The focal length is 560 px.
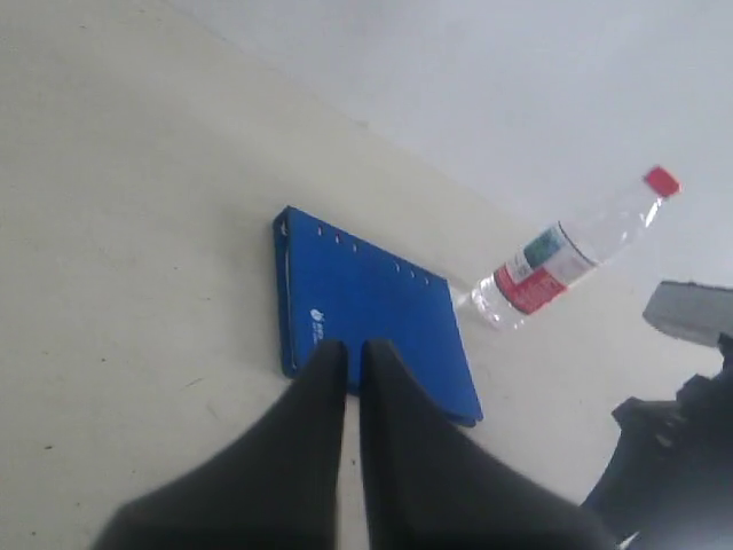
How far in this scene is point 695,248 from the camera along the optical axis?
1023mm

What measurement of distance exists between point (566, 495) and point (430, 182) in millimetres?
441

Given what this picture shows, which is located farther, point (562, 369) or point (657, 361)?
point (657, 361)

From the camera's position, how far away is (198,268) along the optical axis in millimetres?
380

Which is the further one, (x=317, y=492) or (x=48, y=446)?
(x=48, y=446)

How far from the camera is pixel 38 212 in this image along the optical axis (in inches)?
12.81

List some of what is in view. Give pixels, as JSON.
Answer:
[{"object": "water bottle", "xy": [551, 265]}]

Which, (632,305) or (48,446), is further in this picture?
(632,305)

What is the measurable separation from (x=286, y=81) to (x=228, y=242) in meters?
0.34

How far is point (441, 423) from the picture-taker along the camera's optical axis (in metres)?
0.08

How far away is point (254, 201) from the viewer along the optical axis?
47.7 cm

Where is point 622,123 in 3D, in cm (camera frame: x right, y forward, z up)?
(37.4, 82.3, 18.3)

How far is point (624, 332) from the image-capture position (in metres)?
0.90

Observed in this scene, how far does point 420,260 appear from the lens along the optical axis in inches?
24.00

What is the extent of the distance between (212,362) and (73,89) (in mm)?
235

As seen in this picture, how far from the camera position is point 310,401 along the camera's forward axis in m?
0.09

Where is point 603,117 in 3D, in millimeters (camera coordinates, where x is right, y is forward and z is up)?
(341, 811, 189)

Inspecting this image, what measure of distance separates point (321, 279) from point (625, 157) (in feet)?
2.10
